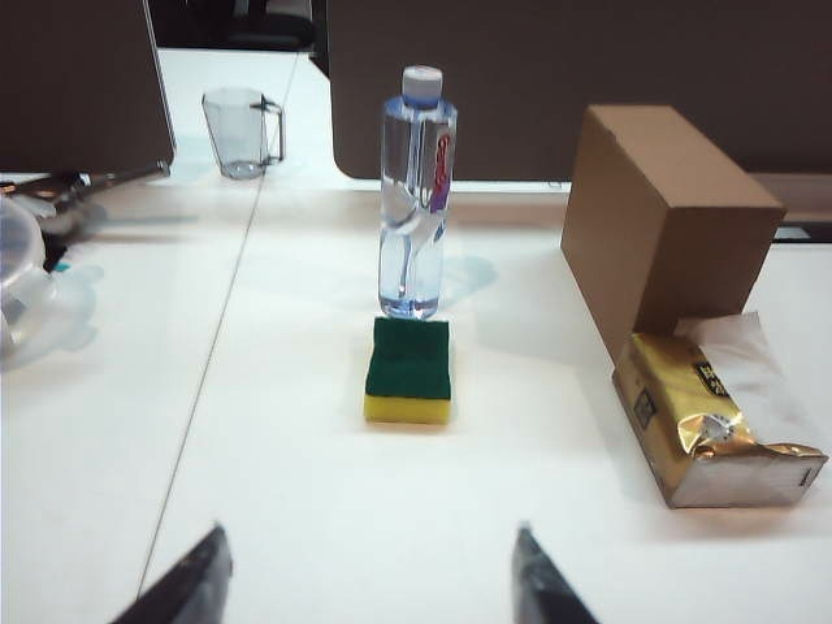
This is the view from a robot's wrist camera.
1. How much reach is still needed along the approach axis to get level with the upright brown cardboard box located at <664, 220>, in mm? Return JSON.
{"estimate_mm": 363}
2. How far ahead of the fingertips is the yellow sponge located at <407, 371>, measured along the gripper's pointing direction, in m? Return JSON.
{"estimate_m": 0.344}
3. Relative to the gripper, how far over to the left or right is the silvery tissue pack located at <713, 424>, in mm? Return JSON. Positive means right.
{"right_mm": 206}
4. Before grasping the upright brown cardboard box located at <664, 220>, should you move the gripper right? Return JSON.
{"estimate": true}
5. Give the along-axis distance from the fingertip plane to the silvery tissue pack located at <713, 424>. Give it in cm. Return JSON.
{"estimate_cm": 26.2}
